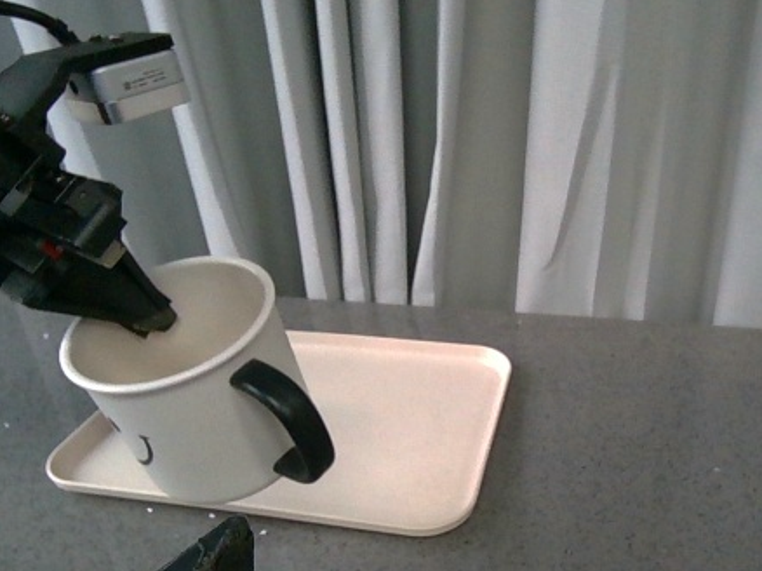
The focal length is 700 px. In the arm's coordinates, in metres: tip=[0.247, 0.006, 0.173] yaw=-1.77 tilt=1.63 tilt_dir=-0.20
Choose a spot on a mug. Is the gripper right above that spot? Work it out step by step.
Mug: at (207, 401)
Spot straight below the gripper: below the image
Error right in the image ≈ -0.131 m
Error up in the image ≈ 0.188 m
Image right, in the arm's axes = (cos(yaw), sin(yaw)) = (cos(-1.77), sin(-1.77)) = (-0.198, -0.980)
Image up, in the arm's axes = (-sin(yaw), cos(yaw)) = (0.980, -0.198)
Move = error right · image right + error up · image up = -0.131 · (-0.198, -0.980) + 0.188 · (0.980, -0.198) = (0.210, 0.091) m
New position = tip + move = (0.247, 0.006) + (0.210, 0.091) = (0.457, 0.097) m
Length of the move = √(0.210² + 0.091²) = 0.229 m
Lined up (within 0.02 m)? 0.229 ≥ 0.02, so no
